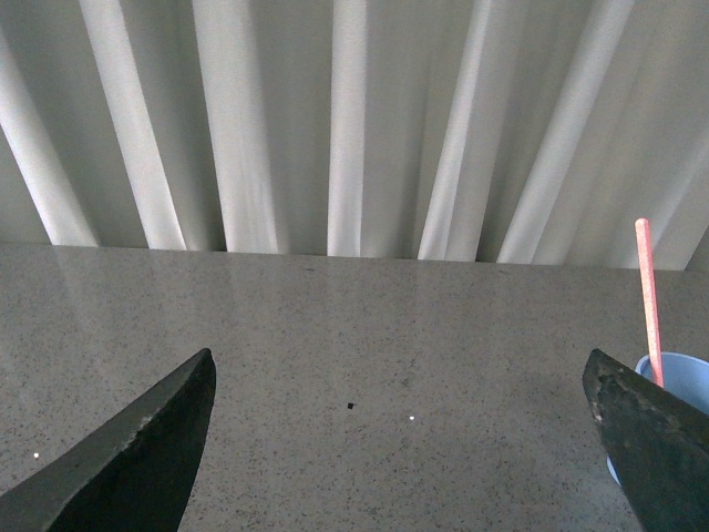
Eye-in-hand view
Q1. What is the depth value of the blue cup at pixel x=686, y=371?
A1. Looks like 34.7 cm.

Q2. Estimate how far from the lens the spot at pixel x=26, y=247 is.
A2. Somewhere near 67.3 cm.

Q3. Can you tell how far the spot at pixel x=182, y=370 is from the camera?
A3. Around 8.9 cm.

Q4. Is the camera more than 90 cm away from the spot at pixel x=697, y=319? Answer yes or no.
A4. no

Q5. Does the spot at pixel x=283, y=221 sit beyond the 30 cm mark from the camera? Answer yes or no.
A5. yes

